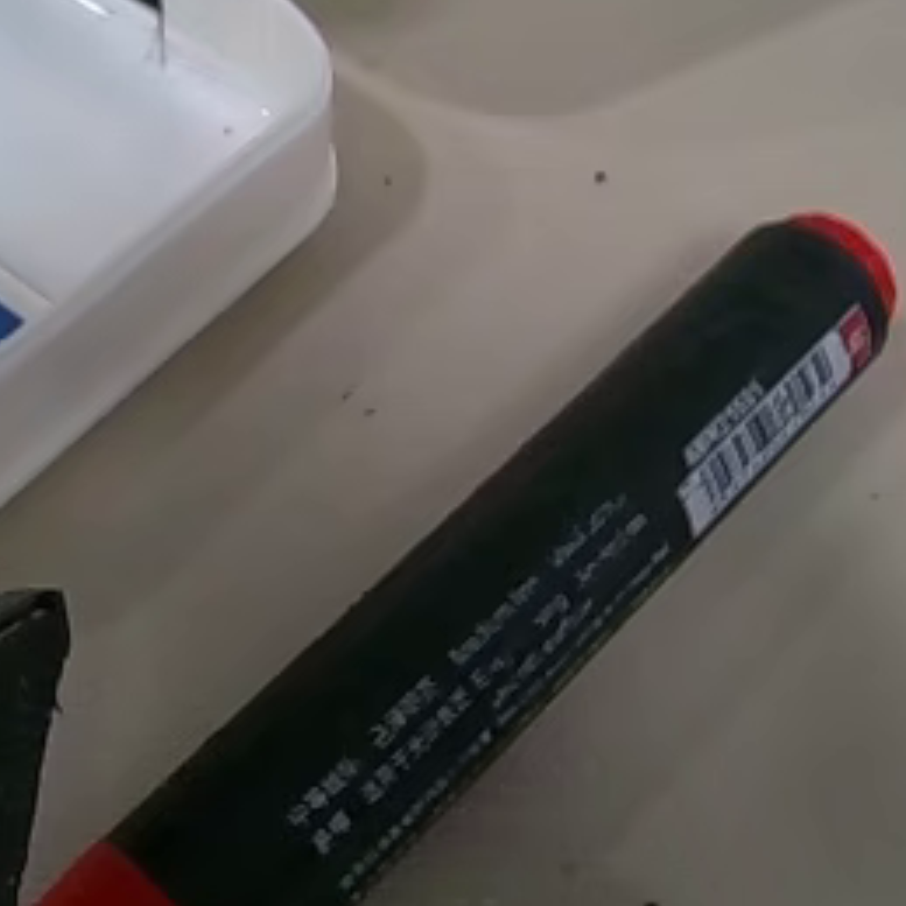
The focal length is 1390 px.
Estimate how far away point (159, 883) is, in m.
0.107
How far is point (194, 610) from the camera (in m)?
0.131
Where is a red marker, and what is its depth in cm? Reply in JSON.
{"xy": [232, 872], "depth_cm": 10.8}
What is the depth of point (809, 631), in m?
0.133
